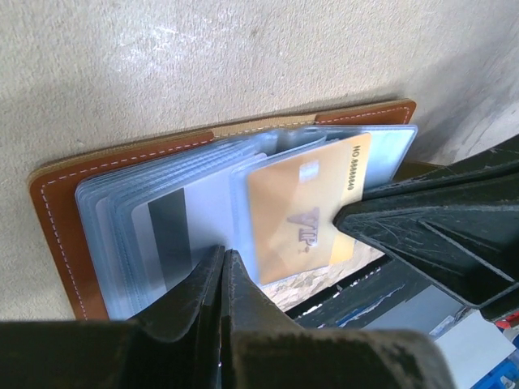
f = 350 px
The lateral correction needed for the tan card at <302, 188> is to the right.
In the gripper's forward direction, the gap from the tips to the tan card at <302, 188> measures 2 cm.
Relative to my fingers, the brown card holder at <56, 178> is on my left.
